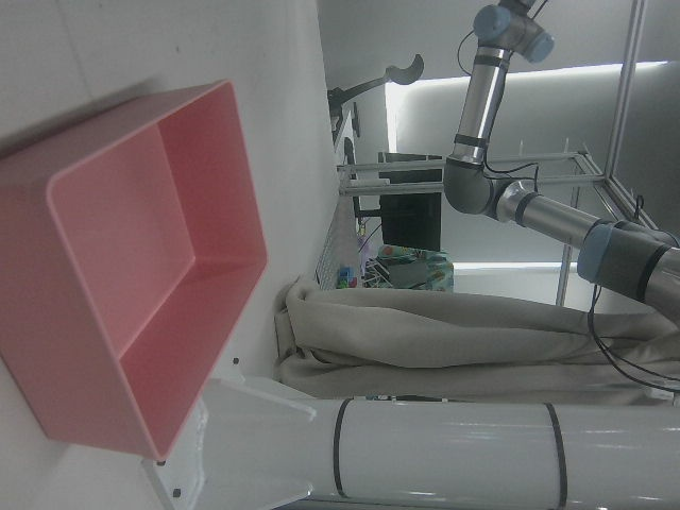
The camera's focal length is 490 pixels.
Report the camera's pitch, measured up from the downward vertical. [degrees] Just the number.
80
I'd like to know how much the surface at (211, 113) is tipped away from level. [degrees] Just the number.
90
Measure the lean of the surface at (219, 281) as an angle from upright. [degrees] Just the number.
2
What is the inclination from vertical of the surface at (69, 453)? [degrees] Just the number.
90
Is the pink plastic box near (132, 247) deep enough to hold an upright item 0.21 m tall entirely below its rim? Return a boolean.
false
